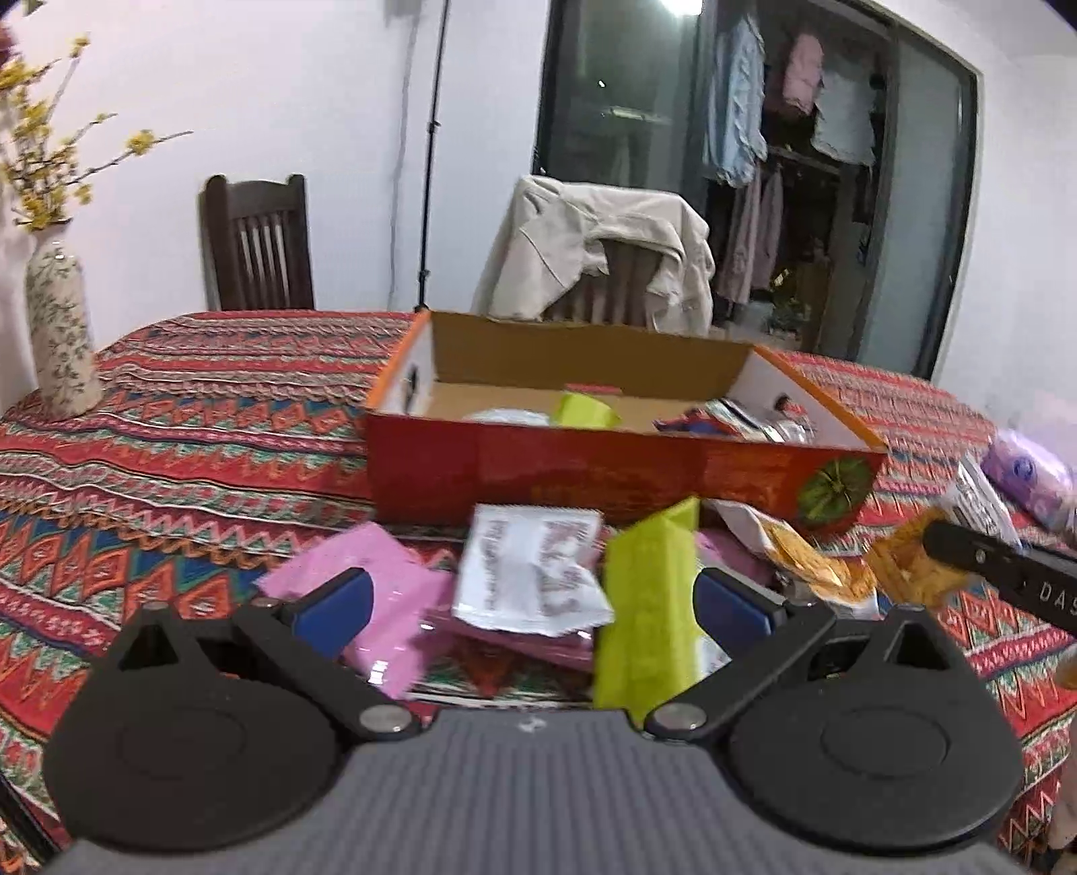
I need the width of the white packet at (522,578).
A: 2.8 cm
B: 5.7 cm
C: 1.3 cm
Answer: B
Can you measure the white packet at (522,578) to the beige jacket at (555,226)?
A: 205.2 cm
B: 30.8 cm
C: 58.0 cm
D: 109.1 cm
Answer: D
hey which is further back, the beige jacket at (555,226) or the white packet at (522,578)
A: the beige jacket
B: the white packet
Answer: A
